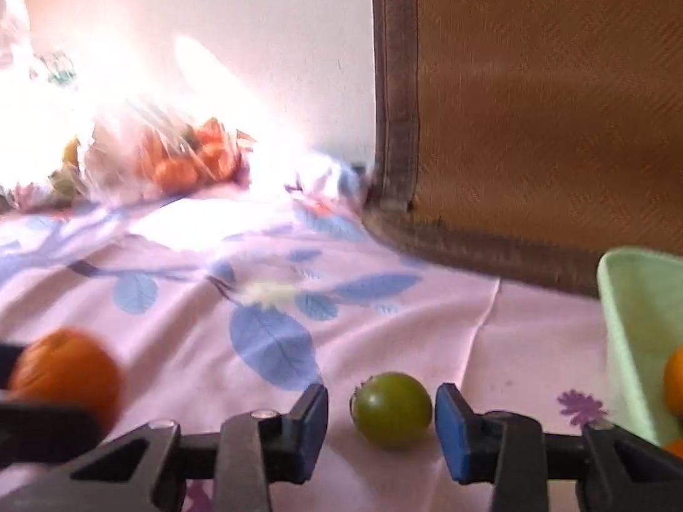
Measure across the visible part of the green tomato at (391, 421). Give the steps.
Physical size ≈ 2.8 cm
Endpoints: (391, 372), (391, 450)
Size in pixels = 450 - 372 = 78 px
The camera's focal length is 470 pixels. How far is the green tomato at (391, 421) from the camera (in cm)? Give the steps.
Depth = focal length × physical size / size in pixels = 470 × 2.8 / 78 = 16.9 cm
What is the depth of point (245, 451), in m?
0.077
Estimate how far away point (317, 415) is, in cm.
11.5
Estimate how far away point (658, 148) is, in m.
0.286
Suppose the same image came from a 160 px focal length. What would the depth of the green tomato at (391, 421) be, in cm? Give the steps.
Depth = focal length × physical size / size in pixels = 160 × 2.8 / 78 = 5.7 cm
